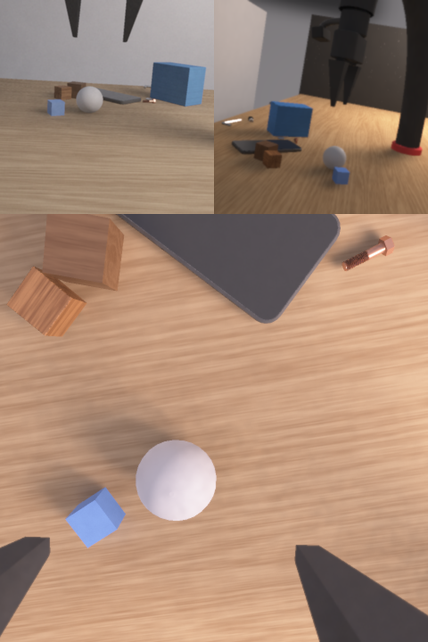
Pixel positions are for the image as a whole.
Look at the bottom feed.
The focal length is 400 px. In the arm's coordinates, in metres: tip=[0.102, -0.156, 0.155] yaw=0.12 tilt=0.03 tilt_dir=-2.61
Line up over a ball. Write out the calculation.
Ball: at (176, 479)
Spot straight below the gripper: (191, 469)
Error right in the image ≈ -0.008 m
Error up in the image ≈ -0.005 m
Image right, in the arm's axes = (cos(yaw), sin(yaw)) = (cos(0.12), sin(0.12)) = (0.993, 0.120)
Image up, in the arm's axes = (-sin(yaw), cos(yaw)) = (-0.120, 0.993)
Move = error right · image right + error up · image up = -0.008 · (0.993, 0.120) + (-0.005) · (-0.120, 0.993) = (-0.007, -0.006) m
New position = tip + move = (0.102, -0.156) + (-0.007, -0.006) = (0.095, -0.162) m
Length of the move = √((-0.007)² + (-0.006)²) = 0.009 m
Lined up to begin with (within 0.02 m)? 0.009 < 0.02, so yes
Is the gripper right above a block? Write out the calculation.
Block: at (95, 517)
Spot straight below the gripper: (191, 469)
Error right in the image ≈ -0.061 m
Error up in the image ≈ -0.040 m
Image right, in the arm's axes = (cos(yaw), sin(yaw)) = (cos(0.12), sin(0.12)) = (0.993, 0.120)
Image up, in the arm's axes = (-sin(yaw), cos(yaw)) = (-0.120, 0.993)
Move = error right · image right + error up · image up = -0.061 · (0.993, 0.120) + (-0.040) · (-0.120, 0.993) = (-0.056, -0.047) m
New position = tip + move = (0.102, -0.156) + (-0.056, -0.047) = (0.046, -0.203) m
Length of the move = √((-0.056)² + (-0.047)²) = 0.073 m
Lined up (within 0.02 m)? 0.073 ≥ 0.02, so no
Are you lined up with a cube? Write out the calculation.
Cube: at (46, 303)
Spot straight below the gripper: (191, 469)
Error right in the image ≈ -0.084 m
Error up in the image ≈ 0.089 m
Image right, in the arm's axes = (cos(yaw), sin(yaw)) = (cos(0.12), sin(0.12)) = (0.993, 0.120)
Image up, in the arm's axes = (-sin(yaw), cos(yaw)) = (-0.120, 0.993)
Move = error right · image right + error up · image up = -0.084 · (0.993, 0.120) + 0.089 · (-0.120, 0.993) = (-0.094, 0.078) m
New position = tip + move = (0.102, -0.156) + (-0.094, 0.078) = (0.008, -0.078) m
Length of the move = √((-0.094)² + 0.078²) = 0.122 m
Lined up (within 0.02 m)? 0.122 ≥ 0.02, so no
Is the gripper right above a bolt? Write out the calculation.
Bolt: at (370, 253)
Spot straight below the gripper: (191, 469)
Error right in the image ≈ 0.100 m
Error up in the image ≈ 0.124 m
Image right, in the arm's axes = (cos(yaw), sin(yaw)) = (cos(0.12), sin(0.12)) = (0.993, 0.120)
Image up, in the arm's axes = (-sin(yaw), cos(yaw)) = (-0.120, 0.993)
Move = error right · image right + error up · image up = 0.100 · (0.993, 0.120) + 0.124 · (-0.120, 0.993) = (0.084, 0.135) m
New position = tip + move = (0.102, -0.156) + (0.084, 0.135) = (0.186, -0.021) m
Length of the move = √(0.084² + 0.135²) = 0.159 m
Lined up (within 0.02 m)? 0.159 ≥ 0.02, so no
